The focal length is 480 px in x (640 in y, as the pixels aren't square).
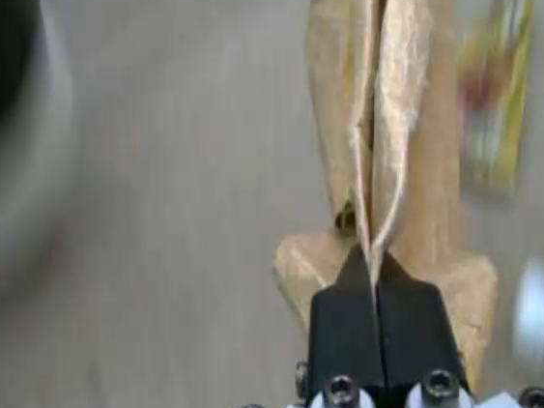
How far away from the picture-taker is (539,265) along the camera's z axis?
0.35 meters

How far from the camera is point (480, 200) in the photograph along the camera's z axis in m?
0.39

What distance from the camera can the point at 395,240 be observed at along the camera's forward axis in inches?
5.37

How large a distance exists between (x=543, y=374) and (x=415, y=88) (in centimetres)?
24.3

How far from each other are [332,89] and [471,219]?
0.894ft

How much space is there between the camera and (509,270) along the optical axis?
0.35 meters

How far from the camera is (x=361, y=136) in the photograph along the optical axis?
0.14m

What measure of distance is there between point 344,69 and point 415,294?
0.215ft

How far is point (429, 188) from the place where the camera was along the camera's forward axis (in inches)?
5.81

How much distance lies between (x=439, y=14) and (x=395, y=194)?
2.15 inches

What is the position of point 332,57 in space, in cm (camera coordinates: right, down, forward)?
(2.1, -3.6, 15.8)

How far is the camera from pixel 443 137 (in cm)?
15.5

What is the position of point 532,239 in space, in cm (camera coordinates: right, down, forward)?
(21.4, 2.1, 36.5)

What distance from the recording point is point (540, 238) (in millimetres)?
365

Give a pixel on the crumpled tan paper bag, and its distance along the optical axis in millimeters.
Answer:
(386, 102), 134 millimeters
